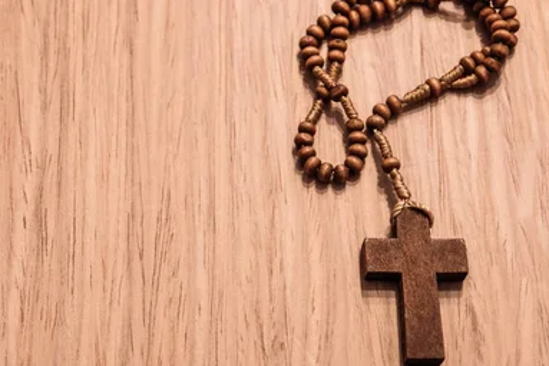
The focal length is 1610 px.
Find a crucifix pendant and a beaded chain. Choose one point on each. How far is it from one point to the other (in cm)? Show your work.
Crucifix pendant: at (416, 280), depth: about 44.9 cm
Beaded chain: at (377, 12), depth: about 47.2 cm
Gap in the image plane: about 7.8 cm
Depth gap = 47.2 - 44.9 = 2.3 cm
Distance = sqrt(gap in the image plane^2 + depth gap^2) = sqrt(7.8^2 + 2.3^2) = 8.1 cm
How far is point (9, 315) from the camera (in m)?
0.452
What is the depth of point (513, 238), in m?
0.462
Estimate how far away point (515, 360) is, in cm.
45.2
